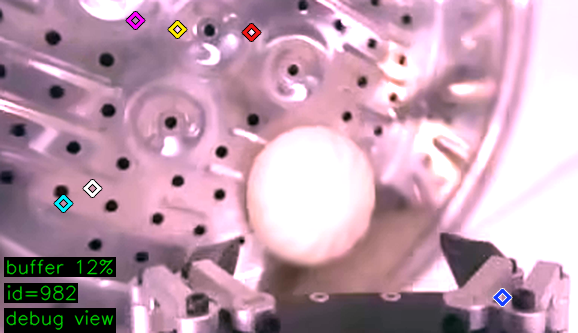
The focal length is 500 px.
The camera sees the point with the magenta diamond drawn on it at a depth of 244 mm.
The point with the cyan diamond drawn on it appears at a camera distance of 259 mm.
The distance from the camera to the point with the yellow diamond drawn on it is 252 mm.
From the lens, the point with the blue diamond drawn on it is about 158 mm away.
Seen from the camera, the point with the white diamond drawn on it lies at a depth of 261 mm.
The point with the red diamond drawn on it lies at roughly 264 mm from the camera.
